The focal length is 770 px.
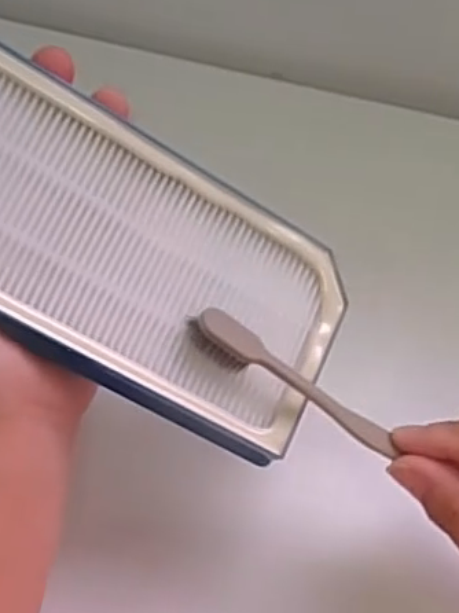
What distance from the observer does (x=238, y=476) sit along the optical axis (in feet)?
1.109

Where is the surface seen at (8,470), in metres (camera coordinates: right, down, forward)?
(-0.078, 0.058, 0.262)

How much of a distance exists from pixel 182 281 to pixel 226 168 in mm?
392

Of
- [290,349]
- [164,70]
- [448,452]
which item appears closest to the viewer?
[448,452]

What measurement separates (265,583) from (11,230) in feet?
0.606

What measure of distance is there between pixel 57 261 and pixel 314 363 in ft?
0.332

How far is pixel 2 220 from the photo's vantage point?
0.887 feet

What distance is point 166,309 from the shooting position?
0.284 m

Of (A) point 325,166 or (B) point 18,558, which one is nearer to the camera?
(B) point 18,558

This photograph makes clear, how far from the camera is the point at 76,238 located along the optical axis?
279mm

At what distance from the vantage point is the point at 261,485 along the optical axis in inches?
13.29

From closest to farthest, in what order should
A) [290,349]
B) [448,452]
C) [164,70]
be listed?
1. [448,452]
2. [290,349]
3. [164,70]

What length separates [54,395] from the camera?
26.8cm

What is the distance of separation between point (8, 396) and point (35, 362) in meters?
0.015

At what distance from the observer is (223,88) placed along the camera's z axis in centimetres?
65.2

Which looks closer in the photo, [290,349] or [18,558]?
[18,558]

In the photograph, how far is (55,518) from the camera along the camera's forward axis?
278 millimetres

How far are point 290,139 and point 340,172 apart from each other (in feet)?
0.160

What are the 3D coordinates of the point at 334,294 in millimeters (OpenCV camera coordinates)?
(40, -3, 301)

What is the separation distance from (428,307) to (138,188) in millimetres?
428

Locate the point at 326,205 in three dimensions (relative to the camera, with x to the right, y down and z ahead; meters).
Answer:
(0.080, -0.082, 0.674)

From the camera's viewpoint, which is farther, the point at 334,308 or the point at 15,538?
the point at 334,308

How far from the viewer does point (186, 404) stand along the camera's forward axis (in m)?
0.274
